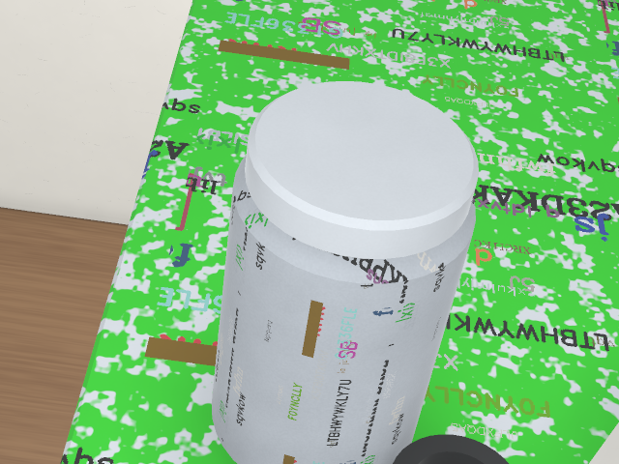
- the jar at (339, 274) depth from viewpoint: 33.1cm
- viewer distance to the spot at (74, 329): 161.8cm
- direct distance the spot at (558, 443)–the spot at (346, 255): 15.8cm
- the spot at (346, 255) range from camera: 32.9cm
- the spot at (155, 80) depth (from camera): 159.4cm
